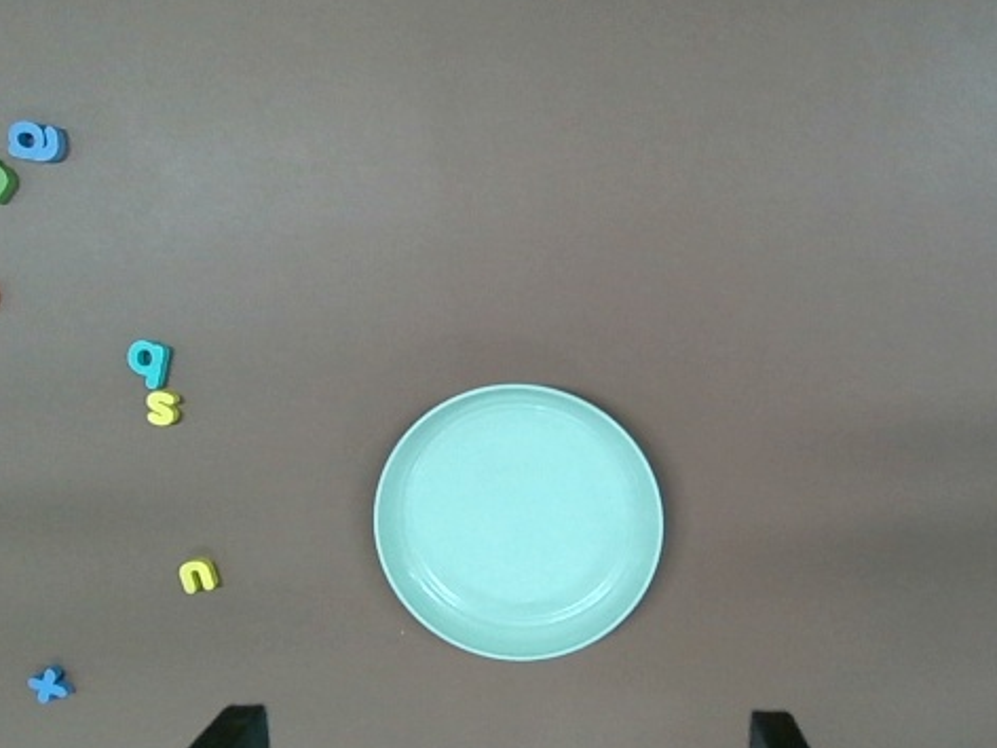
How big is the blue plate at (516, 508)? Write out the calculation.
Physical span ≈ 19.9 cm
Opposite edges: (374, 522), (662, 522)
Span in the image = 662 - 374 = 288 px
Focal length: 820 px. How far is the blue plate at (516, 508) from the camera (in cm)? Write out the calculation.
Depth = focal length · physical span / span in the image = 820 · 19.9 / 288 = 56.7 cm
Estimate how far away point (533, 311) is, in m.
0.557
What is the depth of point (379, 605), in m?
0.605
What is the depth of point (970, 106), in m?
0.520
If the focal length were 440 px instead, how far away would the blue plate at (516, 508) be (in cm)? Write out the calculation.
Depth = focal length · physical span / span in the image = 440 · 19.9 / 288 = 30.4 cm
